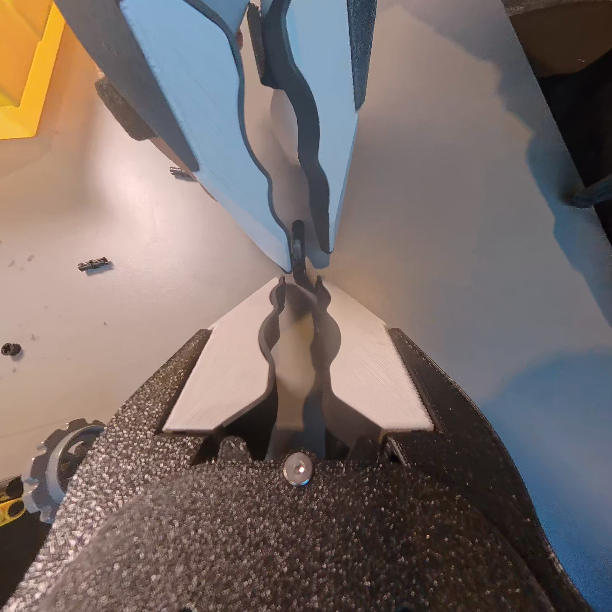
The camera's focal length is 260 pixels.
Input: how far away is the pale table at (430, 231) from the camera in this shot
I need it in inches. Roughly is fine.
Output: 6 inches
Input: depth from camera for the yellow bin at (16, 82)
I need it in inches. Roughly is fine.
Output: 6 inches
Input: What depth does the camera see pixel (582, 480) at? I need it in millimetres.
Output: 124 millimetres
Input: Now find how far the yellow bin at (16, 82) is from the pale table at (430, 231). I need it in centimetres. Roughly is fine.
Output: 28 centimetres
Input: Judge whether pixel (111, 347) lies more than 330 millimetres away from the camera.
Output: no
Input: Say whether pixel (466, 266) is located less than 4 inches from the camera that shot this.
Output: no
